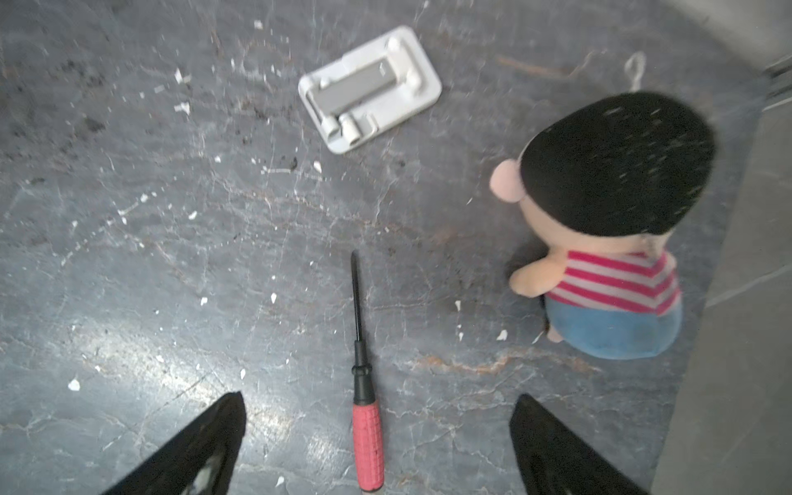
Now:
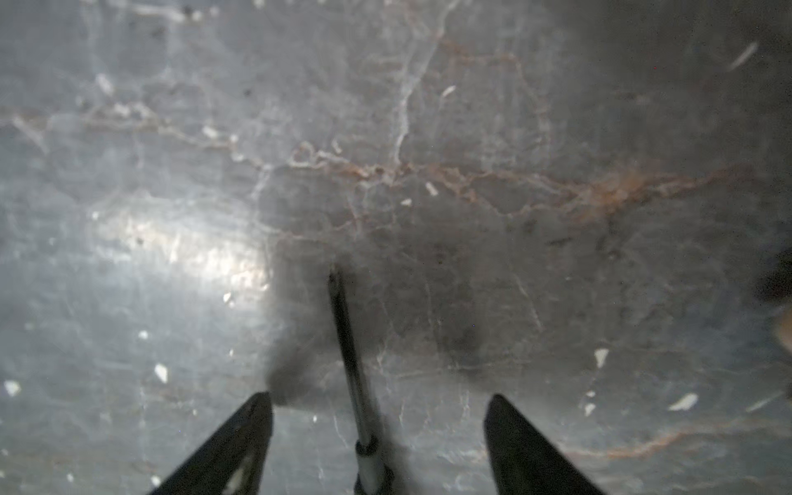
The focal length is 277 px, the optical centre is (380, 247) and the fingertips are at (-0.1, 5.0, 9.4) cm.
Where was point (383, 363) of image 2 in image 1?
[368, 300]
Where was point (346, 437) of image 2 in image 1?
[349, 345]
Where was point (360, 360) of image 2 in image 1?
[359, 298]
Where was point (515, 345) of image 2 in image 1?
[422, 295]
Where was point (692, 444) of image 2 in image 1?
[516, 365]
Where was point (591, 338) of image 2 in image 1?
[452, 294]
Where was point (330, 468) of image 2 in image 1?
[338, 369]
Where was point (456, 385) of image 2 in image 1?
[399, 315]
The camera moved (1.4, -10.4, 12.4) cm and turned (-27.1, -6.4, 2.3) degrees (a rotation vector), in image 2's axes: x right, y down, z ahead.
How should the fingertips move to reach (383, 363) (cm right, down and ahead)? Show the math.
Same point in image 1: (368, 300)
Lens distortion: small
Without the rotation = (368, 300) rotated by (27.1, 6.4, -2.3) degrees = (399, 166)
Disparity in y = 166 − 363 = -197 px
Pixels from centre = 166 − 247 = -81 px
Depth = (focal length × move down − pixels from centre × move ahead) ÷ disparity = (277 × (-10.4) − (-81) × 12.4) ÷ (-197) = (-2880.8 − (-1004.4)) ÷ (-197) = -1876.4 ÷ (-197) = 9.5 cm
Right of the camera ≈ 0.1 cm
Down from the camera ≈ 3.8 cm
From the fingertips = (right, down, depth) − fingertips = (0.1, 3.8, 9.5) − (-0.1, 5.0, 9.4) = (0.2, -1.2, 0.1) cm
Between the fingers? maybe
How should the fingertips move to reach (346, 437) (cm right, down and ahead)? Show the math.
Same point in image 1: (349, 345)
Lens distortion: small
Without the rotation = (349, 345) rotated by (27.1, 6.4, -2.3) degrees = (383, 210)
Disparity in y = 210 − 437 = -227 px
Pixels from centre = 210 − 247 = -37 px
Depth = (focal length × move down − pixels from centre × move ahead) ÷ disparity = (277 × (-10.4) − (-37) × 12.4) ÷ (-227) = (-2880.8 − (-458.8)) ÷ (-227) = -2422 ÷ (-227) = 10.7 cm
Right of the camera ≈ -1.3 cm
Down from the camera ≈ 6.9 cm
From the fingertips = (right, down, depth) − fingertips = (-1.3, 6.9, 10.7) − (-0.1, 5.0, 9.4) = (-1.2, 1.9, 1.3) cm
Between the fingers? no
